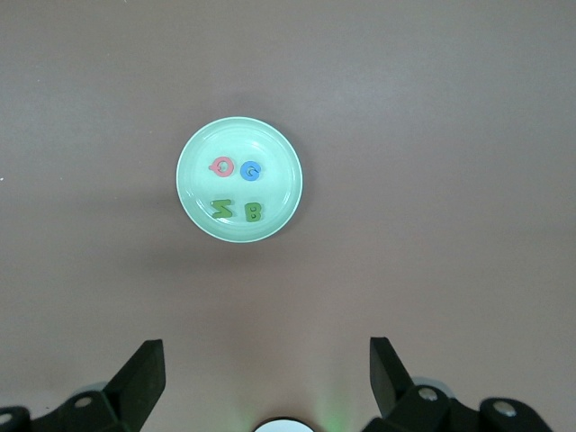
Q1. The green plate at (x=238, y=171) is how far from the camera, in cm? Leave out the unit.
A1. 56.4

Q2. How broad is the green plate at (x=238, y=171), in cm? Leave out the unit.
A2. 19.7

